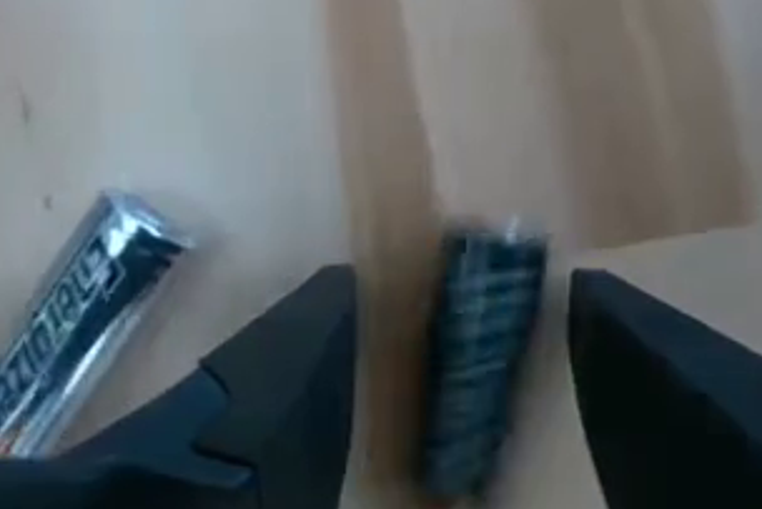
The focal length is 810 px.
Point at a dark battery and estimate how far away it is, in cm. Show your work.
Pixel: (477, 369)
Endpoints: (455, 500), (499, 227)
Apparent size = √((499 - 455)² + (500 - 227)²) = 277 px
True size ≈ 3.8 cm
Distance = focal length · true size / apparent size = 810 · 3.8 / 277 = 11.1 cm
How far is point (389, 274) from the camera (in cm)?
11.2
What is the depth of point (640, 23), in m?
0.114
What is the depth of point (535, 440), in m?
0.112
